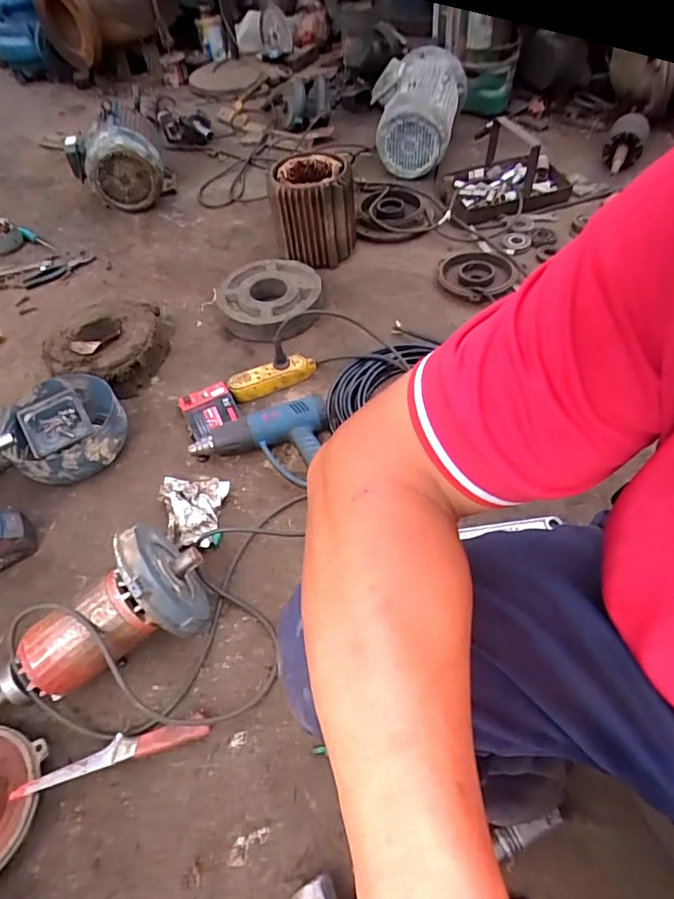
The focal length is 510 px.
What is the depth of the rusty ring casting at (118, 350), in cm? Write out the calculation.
Edge pixels: (43, 346), (171, 346)
True span ~ 29.2 cm
Span in pixels = 171 - 43 = 128 px
Depth = focal length * true span / span in pixels = 510 * 29.2 / 128 = 116.3 cm
